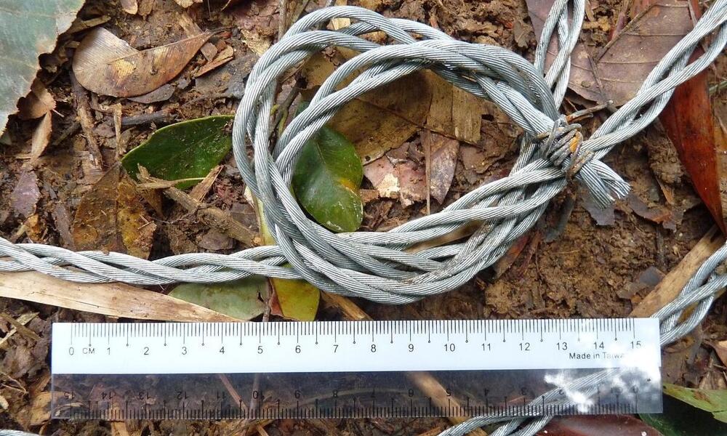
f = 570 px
Prompt: what depth is the plastic ruler at (352, 366) at
Response: 154 mm

Prompt: What depth does the camera see the spot at (592, 323) at?
Response: 157 mm

Prompt: I'd like the distance from the camera to the fallen twig at (209, 214).
Response: 159 mm

Prompt: So how far away from us is the wire knot at (565, 147) in this picture?
Response: 141 mm

